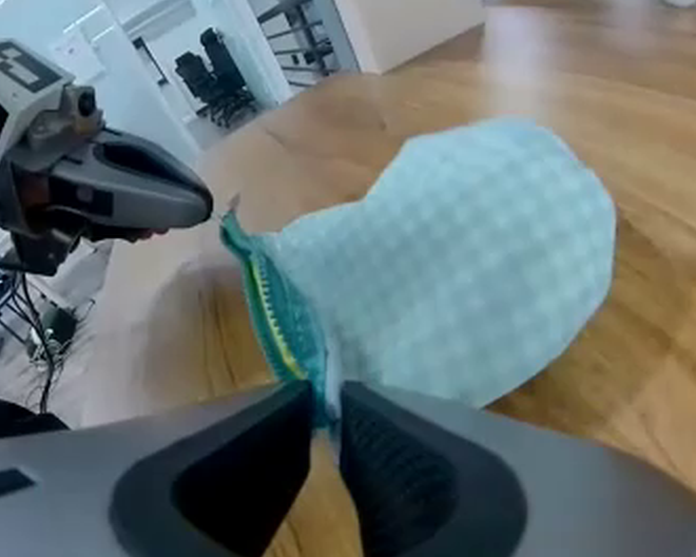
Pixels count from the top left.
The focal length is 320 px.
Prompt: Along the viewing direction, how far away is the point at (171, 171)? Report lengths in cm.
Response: 20.8 centimetres.

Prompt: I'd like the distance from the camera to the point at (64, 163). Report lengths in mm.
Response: 149 millimetres.

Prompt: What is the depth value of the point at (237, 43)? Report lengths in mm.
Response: 2495 millimetres.

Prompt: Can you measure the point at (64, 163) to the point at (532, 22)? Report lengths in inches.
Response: 23.8 inches.

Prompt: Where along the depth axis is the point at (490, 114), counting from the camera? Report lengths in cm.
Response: 24.3 centimetres.

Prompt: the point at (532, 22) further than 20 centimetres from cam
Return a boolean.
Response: True

